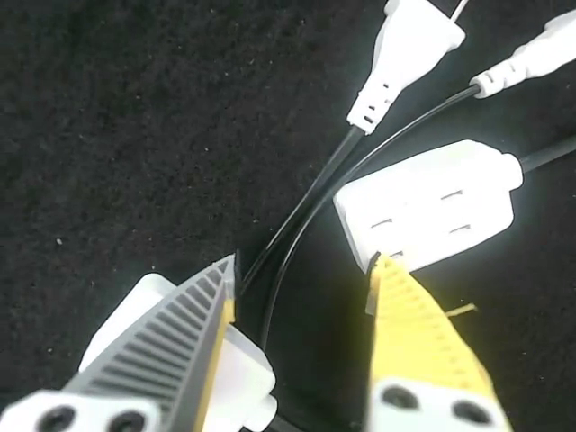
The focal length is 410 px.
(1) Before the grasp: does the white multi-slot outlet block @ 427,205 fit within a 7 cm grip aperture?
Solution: Yes
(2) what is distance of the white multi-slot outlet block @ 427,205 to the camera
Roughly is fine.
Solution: Estimated at 11 cm.
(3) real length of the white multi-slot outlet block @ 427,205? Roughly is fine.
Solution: It's 6 cm long.
